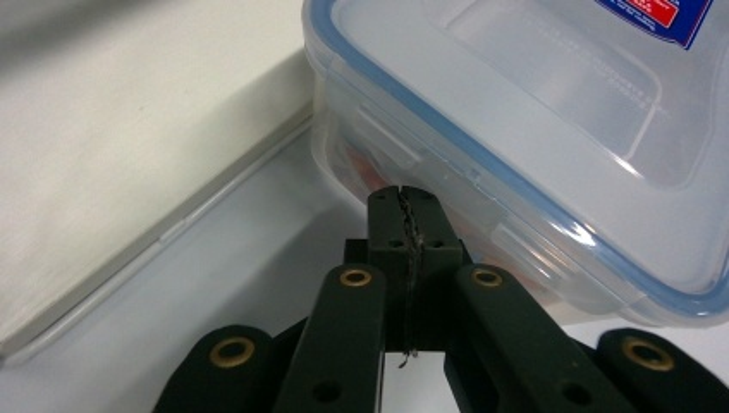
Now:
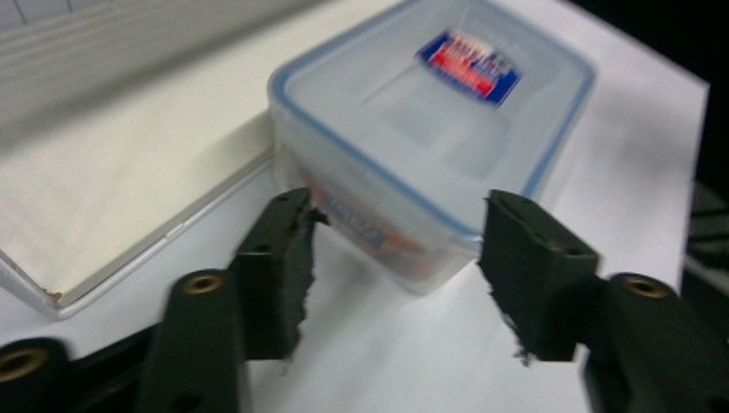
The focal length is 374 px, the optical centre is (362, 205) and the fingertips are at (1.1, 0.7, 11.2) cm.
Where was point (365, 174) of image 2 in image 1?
[479, 175]
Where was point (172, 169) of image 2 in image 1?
[167, 141]
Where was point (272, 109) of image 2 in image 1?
[311, 49]
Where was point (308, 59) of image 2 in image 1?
out of view
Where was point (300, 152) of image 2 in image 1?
[357, 125]
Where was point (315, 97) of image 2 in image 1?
[379, 25]
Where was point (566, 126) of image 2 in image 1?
out of view
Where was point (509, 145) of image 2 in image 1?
[713, 118]
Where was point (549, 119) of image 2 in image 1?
out of view
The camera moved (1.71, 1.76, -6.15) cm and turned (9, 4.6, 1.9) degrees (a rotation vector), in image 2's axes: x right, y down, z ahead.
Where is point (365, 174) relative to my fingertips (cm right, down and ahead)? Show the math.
Match in image 1: (479, 175)
Lens distortion: small
Corrected for the turn = (479, 175) rotated by (-9, -4.6, -1.9) degrees = (447, 231)
Parallax in x = 447 - 365 = 82 px
Pixels from centre = 447 - 362 = 85 px
Depth = (focal length × move right - pixels from centre × move ahead) / parallax = (374 × 1.71 - 85 × (-6.15)) / 82 = (639.54 - (-522.75)) / 82 = 1162.29 / 82 = 14.2 cm
Right of the camera = (x - centre x) × depth / focal length = (365 - 362) × 14.2 / 374 = 0.1 cm
Down from the camera = (y - centre y) × depth / focal length = (174 - 205) × 14.2 / 374 = -1.2 cm
From the fingertips = (right, down, depth) - fingertips = (0.1, -1.2, 14.2) - (1.1, 0.7, 11.2) = (-1.0, -1.9, 3.0) cm
Is that point where the fingertips would close? no
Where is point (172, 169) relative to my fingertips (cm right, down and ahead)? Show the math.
Match in image 1: (167, 141)
Lens distortion: small
Corrected for the turn = (167, 141) rotated by (-9, -4.6, -1.9) degrees = (129, 206)
Parallax in x = 129 - 172 = -43 px
Pixels from centre = 129 - 362 = -233 px
Depth = (focal length × move right - pixels from centre × move ahead) / parallax = (374 × 1.71 - (-233) × (-6.15)) / (-43) = (639.54 - 1432.95) / (-43) = -793.41 / (-43) = 18.5 cm
Right of the camera = (x - centre x) × depth / focal length = (172 - 362) × 18.5 / 374 = -9.4 cm
Down from the camera = (y - centre y) × depth / focal length = (169 - 205) × 18.5 / 374 = -1.8 cm
From the fingertips = (right, down, depth) - fingertips = (-9.4, -1.8, 18.5) - (1.1, 0.7, 11.2) = (-10.5, -2.5, 7.3) cm
Is that point where the fingertips would close? no
